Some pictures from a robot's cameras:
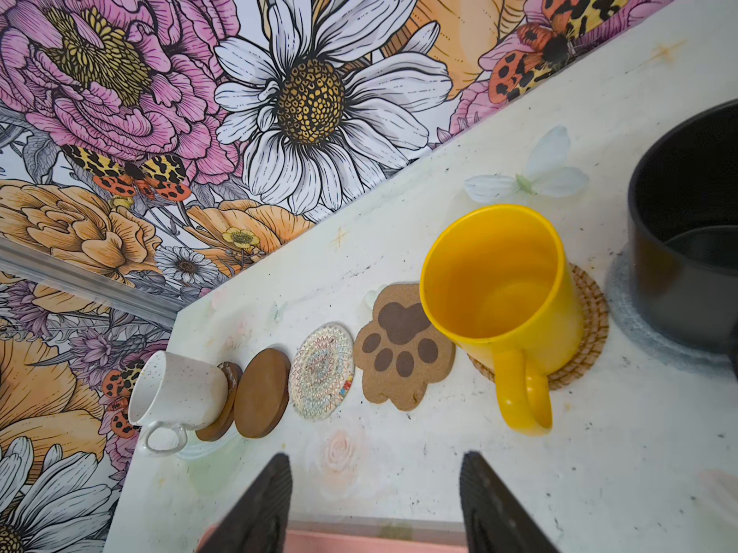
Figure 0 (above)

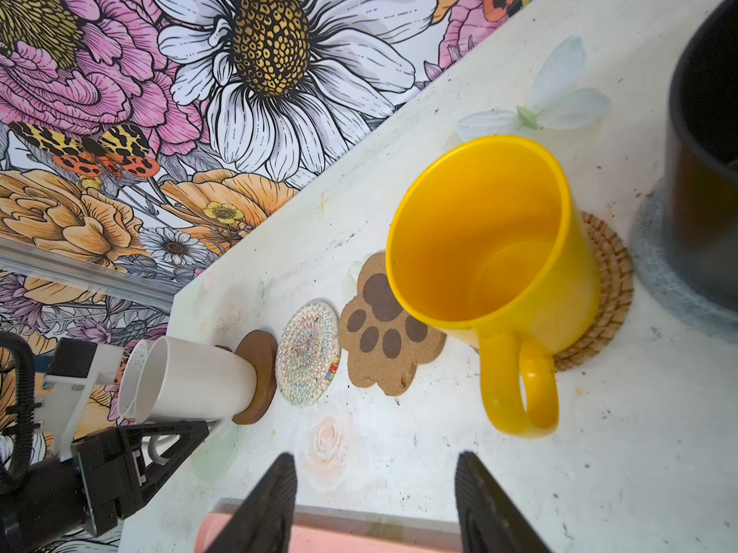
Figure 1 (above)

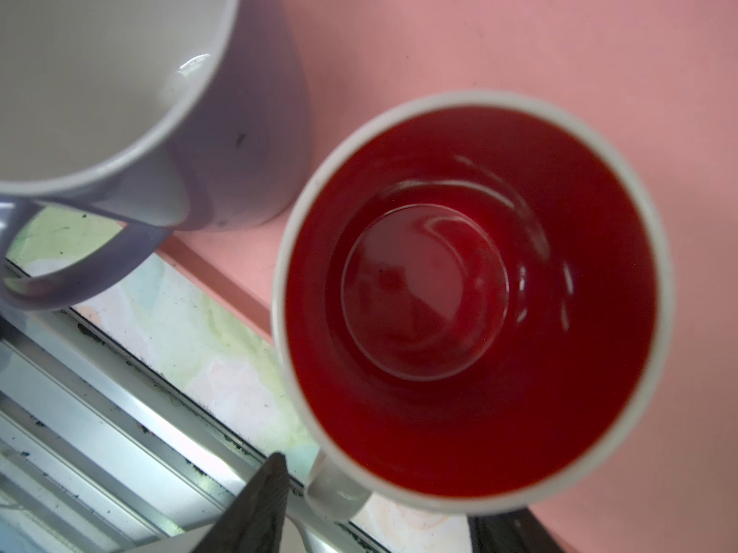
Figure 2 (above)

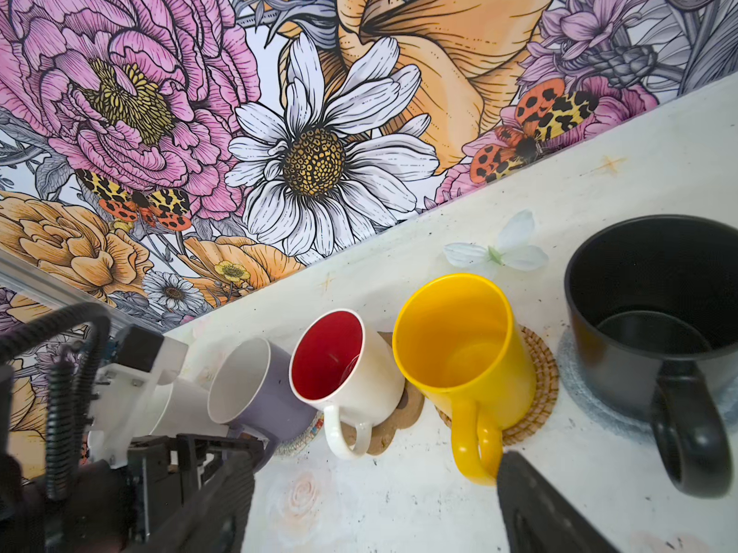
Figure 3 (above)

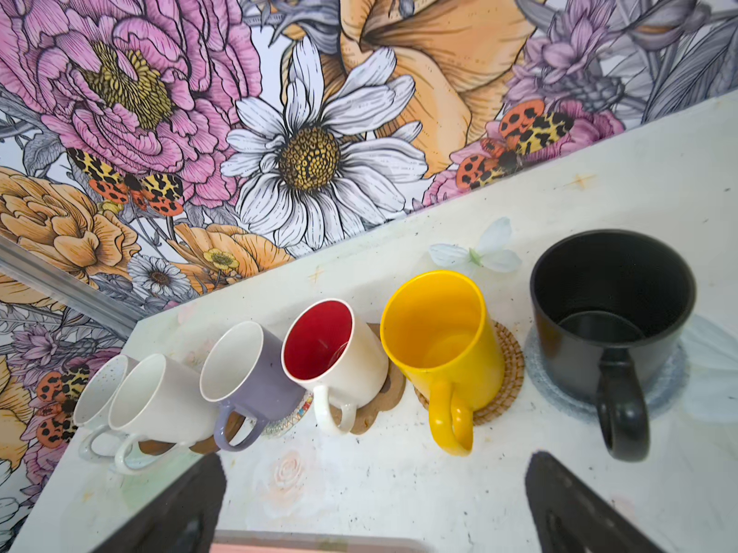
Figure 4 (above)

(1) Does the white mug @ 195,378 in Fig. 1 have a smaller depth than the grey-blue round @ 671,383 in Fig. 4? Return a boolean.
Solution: false
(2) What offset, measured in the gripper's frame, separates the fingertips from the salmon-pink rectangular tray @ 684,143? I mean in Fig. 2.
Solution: right 0.141 m; up 0.081 m; forward 0.090 m
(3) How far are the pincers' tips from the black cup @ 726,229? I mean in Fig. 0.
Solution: 0.247 m
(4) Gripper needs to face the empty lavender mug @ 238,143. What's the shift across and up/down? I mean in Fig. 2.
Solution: left 0.033 m; up 0.084 m
